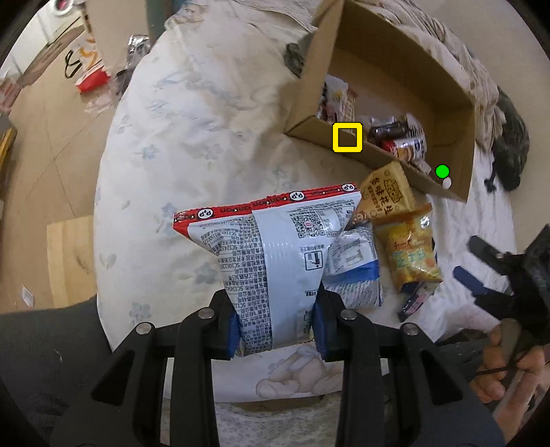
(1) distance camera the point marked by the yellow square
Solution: 0.183m.
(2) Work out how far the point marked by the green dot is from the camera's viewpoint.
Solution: 0.281m.
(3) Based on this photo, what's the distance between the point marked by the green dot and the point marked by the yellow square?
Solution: 0.245m.
